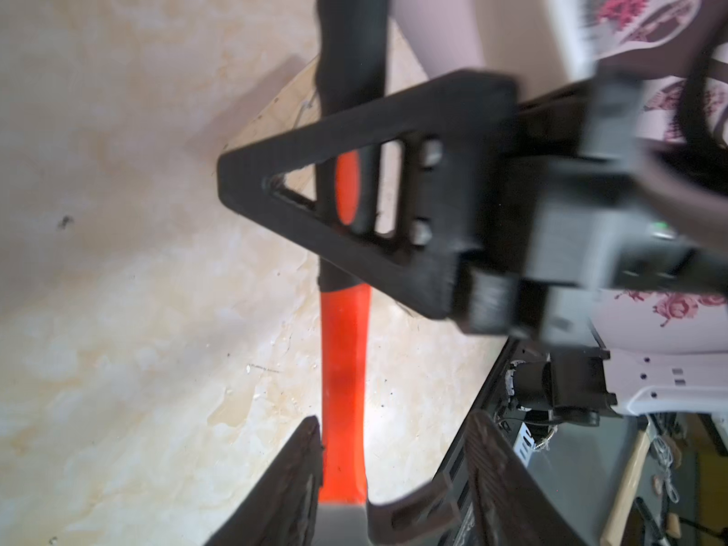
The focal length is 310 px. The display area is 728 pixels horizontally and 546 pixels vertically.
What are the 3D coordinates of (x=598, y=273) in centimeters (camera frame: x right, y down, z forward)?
(5.7, 0.0, 6.9)

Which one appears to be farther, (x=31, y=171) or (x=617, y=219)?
(x=31, y=171)

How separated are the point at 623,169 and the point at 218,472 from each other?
32.7cm

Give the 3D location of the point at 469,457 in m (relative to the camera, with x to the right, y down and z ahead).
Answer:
(0.033, 0.053, 0.093)

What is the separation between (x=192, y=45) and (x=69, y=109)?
0.465 feet

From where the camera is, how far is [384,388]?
1.205ft

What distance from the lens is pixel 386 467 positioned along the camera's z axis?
345 millimetres

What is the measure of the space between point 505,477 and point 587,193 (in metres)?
0.063

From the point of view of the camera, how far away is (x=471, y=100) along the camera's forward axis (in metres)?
0.078

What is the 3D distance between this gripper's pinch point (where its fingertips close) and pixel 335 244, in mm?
59

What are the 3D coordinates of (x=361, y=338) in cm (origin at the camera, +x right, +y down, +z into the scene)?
(0.0, 2.4, 12.2)

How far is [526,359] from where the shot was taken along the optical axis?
0.495 m

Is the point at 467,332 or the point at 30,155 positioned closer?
the point at 467,332

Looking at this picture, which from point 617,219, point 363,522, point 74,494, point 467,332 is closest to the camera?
point 617,219

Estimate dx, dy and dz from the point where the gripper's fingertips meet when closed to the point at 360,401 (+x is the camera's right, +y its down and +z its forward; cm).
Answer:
(-1.0, 0.3, 3.2)

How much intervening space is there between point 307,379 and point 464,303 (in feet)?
0.889

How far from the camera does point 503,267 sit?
0.261 feet

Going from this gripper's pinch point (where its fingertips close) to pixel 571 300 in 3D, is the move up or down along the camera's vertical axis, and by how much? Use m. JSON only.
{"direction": "up", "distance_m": 0.041}

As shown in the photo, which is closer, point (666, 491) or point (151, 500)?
point (151, 500)

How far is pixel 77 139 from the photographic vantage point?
0.281 m

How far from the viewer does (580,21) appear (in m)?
0.073

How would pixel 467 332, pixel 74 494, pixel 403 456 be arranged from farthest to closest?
pixel 403 456 > pixel 74 494 > pixel 467 332

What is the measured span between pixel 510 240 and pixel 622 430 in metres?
0.812

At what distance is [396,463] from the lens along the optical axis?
35.2cm

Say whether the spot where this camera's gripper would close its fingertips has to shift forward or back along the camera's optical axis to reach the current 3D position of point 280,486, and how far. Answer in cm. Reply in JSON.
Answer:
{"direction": "back", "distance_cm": 2.8}

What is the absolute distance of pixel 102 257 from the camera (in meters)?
0.270

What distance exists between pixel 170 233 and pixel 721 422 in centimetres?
150.7
